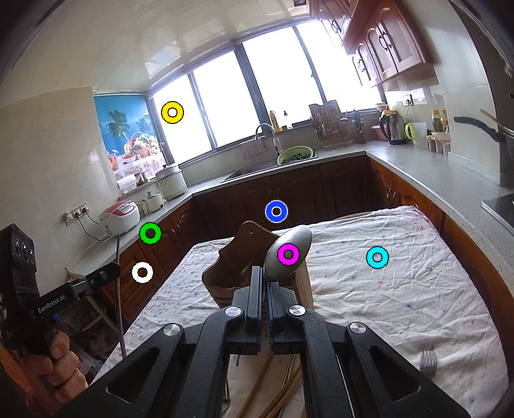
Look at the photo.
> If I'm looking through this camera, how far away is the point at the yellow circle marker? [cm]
Somewhere near 208.5 cm.
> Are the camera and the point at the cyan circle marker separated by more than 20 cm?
yes
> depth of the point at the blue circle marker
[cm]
153.2 cm, roughly.
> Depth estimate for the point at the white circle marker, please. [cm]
Roughly 104.5 cm from the viewpoint.
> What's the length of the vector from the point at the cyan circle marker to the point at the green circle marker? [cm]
I'd say 126.8 cm.
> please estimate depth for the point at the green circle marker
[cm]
Its depth is about 116.5 cm.
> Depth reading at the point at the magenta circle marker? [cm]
Roughly 10.3 cm from the viewpoint.
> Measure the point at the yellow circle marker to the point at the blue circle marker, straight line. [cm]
191.1 cm or so.
